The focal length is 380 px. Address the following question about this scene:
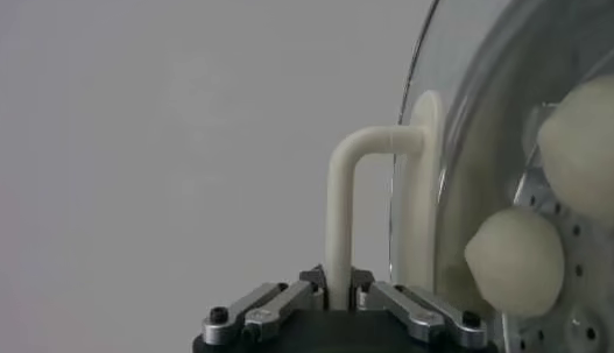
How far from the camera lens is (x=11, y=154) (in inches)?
20.73

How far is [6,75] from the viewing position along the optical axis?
515 mm

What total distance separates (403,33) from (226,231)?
0.34m

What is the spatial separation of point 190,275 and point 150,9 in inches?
13.81

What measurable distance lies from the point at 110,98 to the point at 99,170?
97mm

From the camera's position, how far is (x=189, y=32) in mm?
490

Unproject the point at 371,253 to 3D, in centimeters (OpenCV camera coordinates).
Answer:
(8.8, 10.5, 52.3)

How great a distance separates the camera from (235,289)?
53.1 centimetres

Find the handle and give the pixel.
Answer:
(348, 198)

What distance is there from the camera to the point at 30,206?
1.750 feet

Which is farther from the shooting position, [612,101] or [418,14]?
[418,14]

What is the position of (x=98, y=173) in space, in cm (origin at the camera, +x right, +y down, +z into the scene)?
(-27.9, -0.5, 52.0)

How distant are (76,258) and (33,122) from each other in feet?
0.63

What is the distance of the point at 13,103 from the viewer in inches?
20.42

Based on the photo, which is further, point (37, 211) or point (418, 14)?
point (37, 211)

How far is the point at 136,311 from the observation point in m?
0.54

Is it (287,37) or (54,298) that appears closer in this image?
(287,37)

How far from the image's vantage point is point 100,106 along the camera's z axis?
509 millimetres
